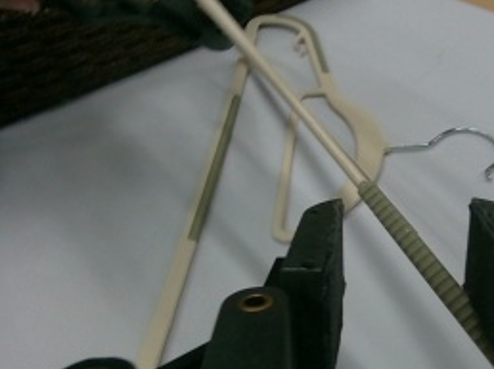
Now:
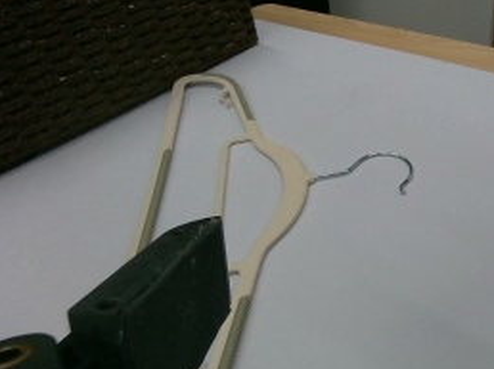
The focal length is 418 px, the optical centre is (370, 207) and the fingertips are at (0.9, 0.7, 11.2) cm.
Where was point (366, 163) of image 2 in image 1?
[450, 139]
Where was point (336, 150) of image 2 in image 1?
[415, 118]
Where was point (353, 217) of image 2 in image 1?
[431, 197]
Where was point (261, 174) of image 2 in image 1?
[333, 135]
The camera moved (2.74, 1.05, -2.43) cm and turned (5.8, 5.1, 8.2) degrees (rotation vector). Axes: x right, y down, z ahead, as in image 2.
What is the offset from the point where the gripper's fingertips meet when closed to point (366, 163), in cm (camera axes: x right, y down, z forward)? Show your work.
Same point in image 1: (450, 139)
Lens distortion: small
Without the rotation = (450, 139) rotated by (-5.8, -5.1, -8.2) degrees = (404, 175)
Disparity in x = 404 - 366 = 38 px
Pixels from centre = 404 - 370 = 34 px
Depth = (focal length · move right - pixels from centre · move ahead) / disparity = (418 · 2.74 - 34 · (-2.43)) / 38 = (1145.32 - (-82.62)) / 38 = 1227.94 / 38 = 32.3 cm
Right of the camera = (x - centre x) · depth / focal length = (366 - 370) · 32.3 / 418 = -0.3 cm
Down from the camera = (y - centre y) · depth / focal length = (163 - 207) · 32.3 / 418 = -3.4 cm
From the fingertips = (right, down, depth) - fingertips = (-0.3, -3.4, 32.3) - (0.9, 0.7, 11.2) = (-1.2, -4.1, 21.1) cm
Between the fingers? no
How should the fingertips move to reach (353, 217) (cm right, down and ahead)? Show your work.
Same point in image 1: (431, 197)
Lens distortion: small
Without the rotation = (431, 197) rotated by (-5.8, -5.1, -8.2) degrees = (395, 233)
Disparity in x = 395 - 353 = 42 px
Pixels from centre = 395 - 370 = 25 px
Depth = (focal length · move right - pixels from centre · move ahead) / disparity = (418 · 2.74 - 25 · (-2.43)) / 42 = (1145.32 - (-60.75)) / 42 = 1206.07 / 42 = 28.7 cm
Right of the camera = (x - centre x) · depth / focal length = (353 - 370) · 28.7 / 418 = -1.2 cm
Down from the camera = (y - centre y) · depth / focal length = (217 - 207) · 28.7 / 418 = 0.7 cm
From the fingertips = (right, down, depth) - fingertips = (-1.2, 0.7, 28.7) - (0.9, 0.7, 11.2) = (-2.1, 0.0, 17.5) cm
Between the fingers? no
